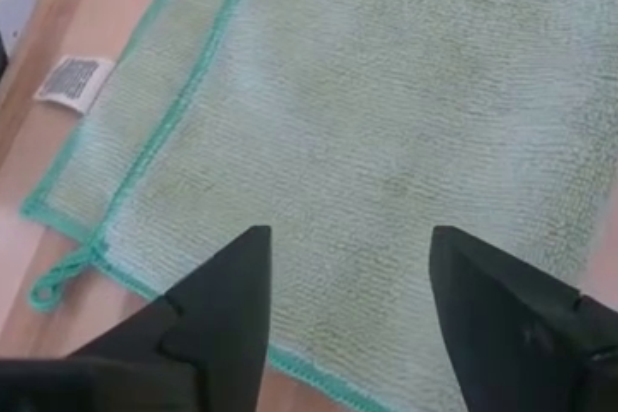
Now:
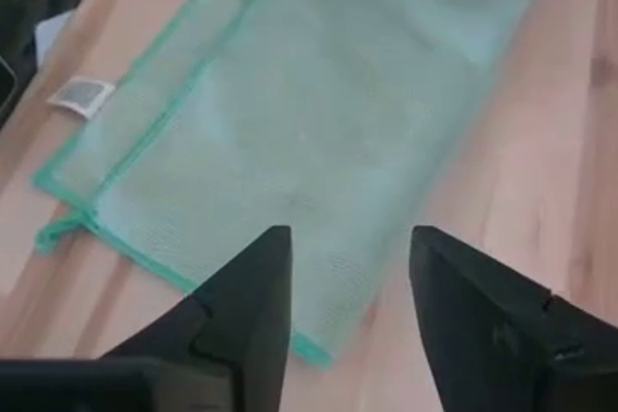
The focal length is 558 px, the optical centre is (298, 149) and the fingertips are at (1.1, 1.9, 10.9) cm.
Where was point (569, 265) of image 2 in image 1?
out of view
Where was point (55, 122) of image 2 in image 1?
[38, 125]
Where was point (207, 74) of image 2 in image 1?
[239, 16]
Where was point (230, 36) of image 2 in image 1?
out of view
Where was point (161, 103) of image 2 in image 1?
[180, 72]
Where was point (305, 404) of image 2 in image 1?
out of view
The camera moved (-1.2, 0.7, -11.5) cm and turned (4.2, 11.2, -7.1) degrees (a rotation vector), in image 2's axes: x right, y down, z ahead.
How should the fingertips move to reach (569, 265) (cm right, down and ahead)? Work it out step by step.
Same point in image 1: out of view, so can't triangulate
Depth ~ 28.2 cm
Right of the camera = (x - centre x) * depth / focal length = (569 - 298) * 28.2 / 558 = 13.7 cm
Down from the camera = (y - centre y) * depth / focal length = (265 - 149) * 28.2 / 558 = 5.9 cm
From the fingertips = (right, down, depth) - fingertips = (13.7, 5.9, 28.2) - (1.1, 1.9, 10.9) = (12.6, 4.0, 17.3) cm
Between the fingers? no
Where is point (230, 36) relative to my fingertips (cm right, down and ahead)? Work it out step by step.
Same point in image 1: out of view, so can't triangulate
Depth ~ 34.5 cm
Right of the camera = (x - centre x) * depth / focal length = (230 - 298) * 34.5 / 558 = -4.2 cm
Down from the camera = (y - centre y) * depth / focal length = (36 - 149) * 34.5 / 558 = -7.0 cm
From the fingertips = (right, down, depth) - fingertips = (-4.2, -7.0, 34.5) - (1.1, 1.9, 10.9) = (-5.3, -8.9, 23.6) cm
Between the fingers? no
